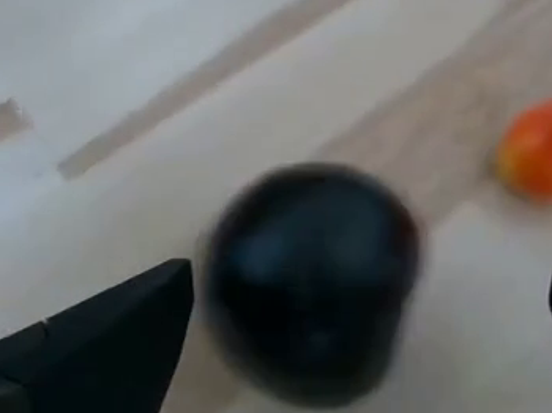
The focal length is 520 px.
1. In which lateral direction, left or right, does the black fruit near (313, 257) sit relative to the gripper?
Left
2. My hand camera: how far up or down to the black fruit near (313, 257) from my aim (centimetres)?
Up: 0.6 cm
